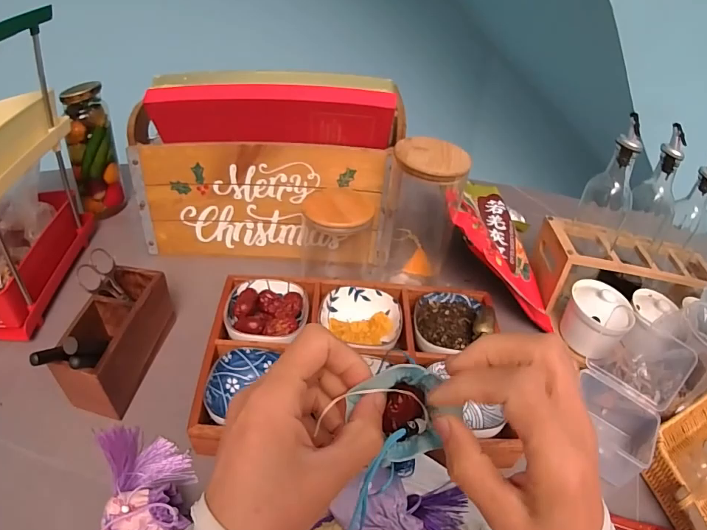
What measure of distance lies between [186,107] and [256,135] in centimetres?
9.4

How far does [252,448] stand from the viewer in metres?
0.181

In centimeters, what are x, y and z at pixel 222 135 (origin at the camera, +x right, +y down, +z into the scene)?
(-15.8, -16.3, 52.7)

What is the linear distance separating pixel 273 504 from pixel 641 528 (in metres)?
0.416

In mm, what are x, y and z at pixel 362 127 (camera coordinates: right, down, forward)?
(11, -160, 508)

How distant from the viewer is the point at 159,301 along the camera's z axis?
0.485 meters

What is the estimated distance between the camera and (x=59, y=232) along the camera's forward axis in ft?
1.978

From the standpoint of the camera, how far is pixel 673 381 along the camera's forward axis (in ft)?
1.448

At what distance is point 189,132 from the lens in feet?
1.697

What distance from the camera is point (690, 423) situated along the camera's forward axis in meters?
0.448

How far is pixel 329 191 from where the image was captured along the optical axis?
55.2 centimetres

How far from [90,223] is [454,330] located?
600 mm

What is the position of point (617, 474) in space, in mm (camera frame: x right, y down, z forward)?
(305, 224, 412)

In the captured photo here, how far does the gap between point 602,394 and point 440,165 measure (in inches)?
12.93

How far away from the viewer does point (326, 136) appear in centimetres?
52.6

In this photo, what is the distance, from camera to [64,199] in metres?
0.610
